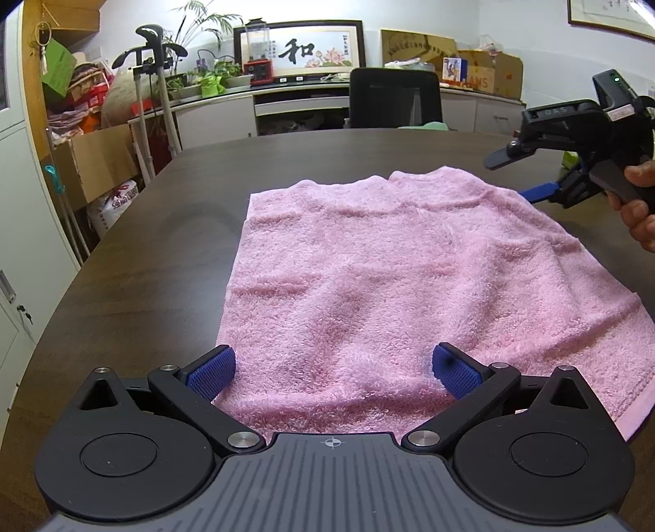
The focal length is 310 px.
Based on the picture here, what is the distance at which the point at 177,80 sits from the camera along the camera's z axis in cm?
127.9

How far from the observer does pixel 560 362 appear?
0.448 ft

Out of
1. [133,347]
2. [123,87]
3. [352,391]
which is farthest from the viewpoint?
[123,87]

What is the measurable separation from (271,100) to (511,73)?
5.090ft

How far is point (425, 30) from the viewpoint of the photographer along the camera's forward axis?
1.64 m

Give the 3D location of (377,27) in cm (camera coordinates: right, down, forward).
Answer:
(28.6, -177.3, 161.2)

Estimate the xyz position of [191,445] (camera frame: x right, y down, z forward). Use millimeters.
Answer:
(-32, 37, 55)

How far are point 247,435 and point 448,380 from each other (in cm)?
9.0

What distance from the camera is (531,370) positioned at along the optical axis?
0.14m

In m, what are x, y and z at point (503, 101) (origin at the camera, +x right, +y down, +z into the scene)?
(1.055, -1.119, 1.490)

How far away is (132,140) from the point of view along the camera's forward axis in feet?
4.43

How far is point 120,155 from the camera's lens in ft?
4.14

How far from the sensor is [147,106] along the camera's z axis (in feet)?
4.29

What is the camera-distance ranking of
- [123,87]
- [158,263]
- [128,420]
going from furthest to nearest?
[123,87] > [158,263] > [128,420]

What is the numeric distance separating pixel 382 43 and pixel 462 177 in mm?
2056

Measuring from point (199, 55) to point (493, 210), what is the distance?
6.806 feet

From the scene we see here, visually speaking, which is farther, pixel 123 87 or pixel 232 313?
pixel 123 87

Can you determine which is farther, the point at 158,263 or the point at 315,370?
the point at 158,263

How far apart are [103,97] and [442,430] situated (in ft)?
7.42

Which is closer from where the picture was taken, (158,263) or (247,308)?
(247,308)

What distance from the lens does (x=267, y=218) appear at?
258mm

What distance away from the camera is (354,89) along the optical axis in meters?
1.24

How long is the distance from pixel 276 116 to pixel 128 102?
93.4 cm
